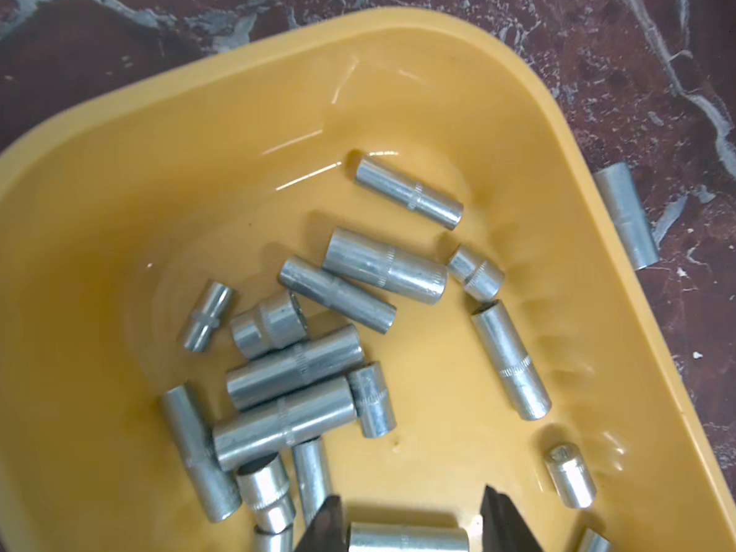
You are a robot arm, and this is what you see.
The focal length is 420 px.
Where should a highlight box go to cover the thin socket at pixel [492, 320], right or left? right
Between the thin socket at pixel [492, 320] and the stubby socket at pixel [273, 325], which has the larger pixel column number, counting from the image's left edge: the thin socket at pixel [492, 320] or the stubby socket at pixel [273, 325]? the thin socket
